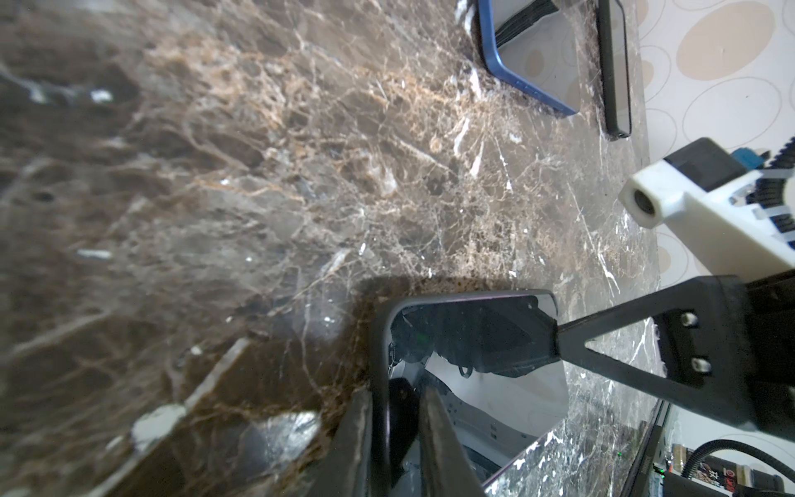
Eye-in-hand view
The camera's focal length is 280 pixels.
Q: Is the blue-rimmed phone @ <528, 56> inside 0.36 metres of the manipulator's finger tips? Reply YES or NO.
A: YES.
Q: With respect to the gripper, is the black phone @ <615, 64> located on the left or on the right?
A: right
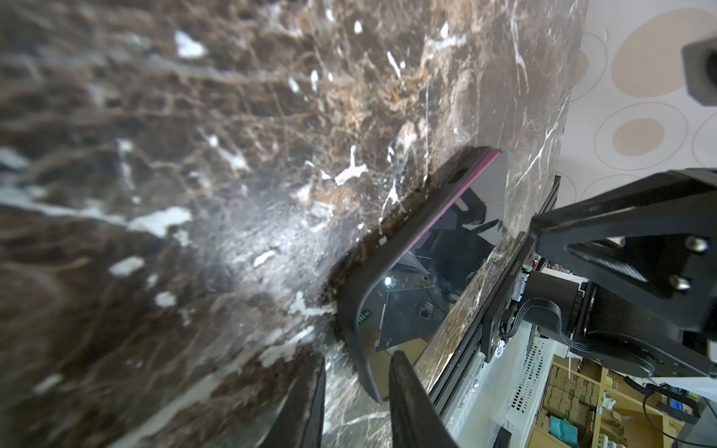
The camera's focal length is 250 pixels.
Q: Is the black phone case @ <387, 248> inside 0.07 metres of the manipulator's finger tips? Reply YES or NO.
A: YES.
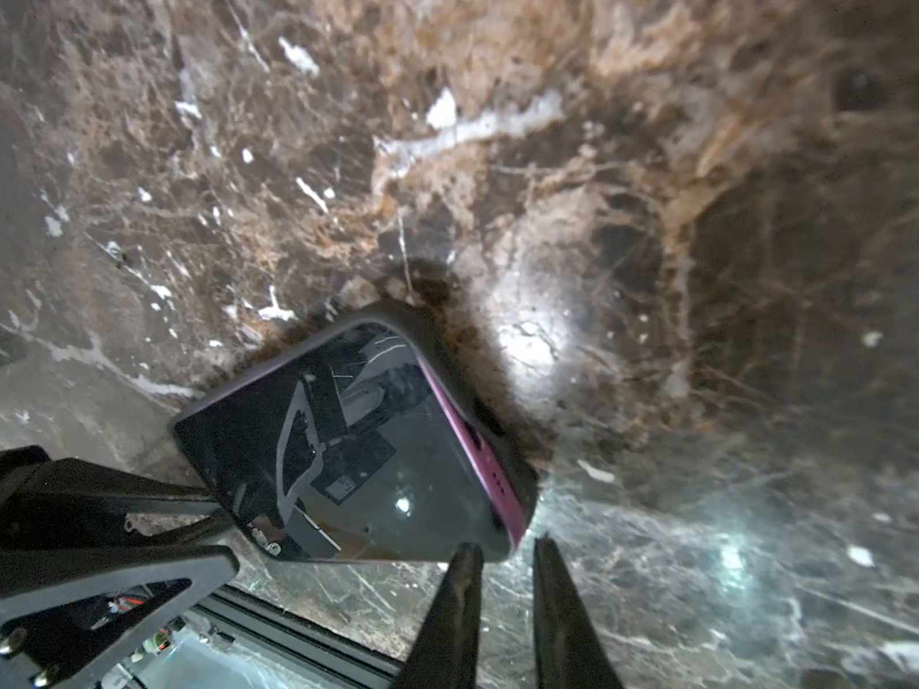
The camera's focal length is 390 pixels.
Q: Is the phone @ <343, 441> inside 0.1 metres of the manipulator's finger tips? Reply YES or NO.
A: YES.
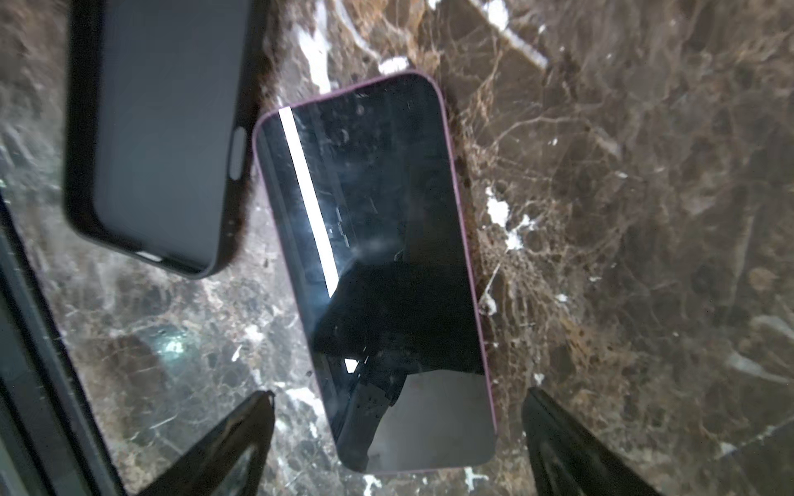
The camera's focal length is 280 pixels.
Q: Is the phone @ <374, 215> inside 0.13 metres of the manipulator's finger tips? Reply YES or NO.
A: YES.
